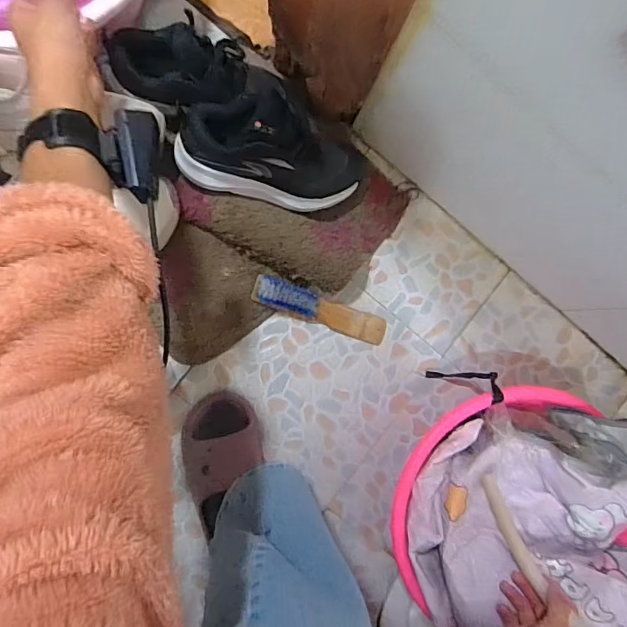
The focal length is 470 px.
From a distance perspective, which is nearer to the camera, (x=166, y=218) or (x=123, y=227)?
(x=123, y=227)

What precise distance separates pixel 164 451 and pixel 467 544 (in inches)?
19.51

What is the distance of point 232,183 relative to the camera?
2.106 feet

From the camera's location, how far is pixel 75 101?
0.378 metres

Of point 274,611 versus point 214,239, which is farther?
point 214,239

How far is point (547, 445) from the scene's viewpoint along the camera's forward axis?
64.8 centimetres

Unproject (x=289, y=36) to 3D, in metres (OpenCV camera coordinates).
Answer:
(-0.030, -0.347, 0.595)

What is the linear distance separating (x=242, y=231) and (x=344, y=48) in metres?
0.263

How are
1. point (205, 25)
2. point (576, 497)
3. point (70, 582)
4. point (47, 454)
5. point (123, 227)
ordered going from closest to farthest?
1. point (70, 582)
2. point (47, 454)
3. point (123, 227)
4. point (576, 497)
5. point (205, 25)

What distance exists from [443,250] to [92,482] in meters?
0.654

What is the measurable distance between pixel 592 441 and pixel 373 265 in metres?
0.391

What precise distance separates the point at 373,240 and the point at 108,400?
0.556 meters

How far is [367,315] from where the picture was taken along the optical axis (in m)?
0.736

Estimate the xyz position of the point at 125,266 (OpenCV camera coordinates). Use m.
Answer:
(-0.123, -0.031, 0.309)

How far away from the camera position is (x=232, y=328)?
70.7 centimetres

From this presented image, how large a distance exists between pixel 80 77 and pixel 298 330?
1.435ft

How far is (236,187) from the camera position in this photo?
64.6cm

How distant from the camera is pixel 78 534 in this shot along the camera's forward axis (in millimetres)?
198

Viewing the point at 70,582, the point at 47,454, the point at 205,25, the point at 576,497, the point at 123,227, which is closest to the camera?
the point at 70,582

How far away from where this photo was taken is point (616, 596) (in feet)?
1.892

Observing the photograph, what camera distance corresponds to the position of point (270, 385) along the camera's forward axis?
2.371 ft

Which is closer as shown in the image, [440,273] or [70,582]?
[70,582]

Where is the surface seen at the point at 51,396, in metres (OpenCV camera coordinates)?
(-0.125, 0.039, 0.226)
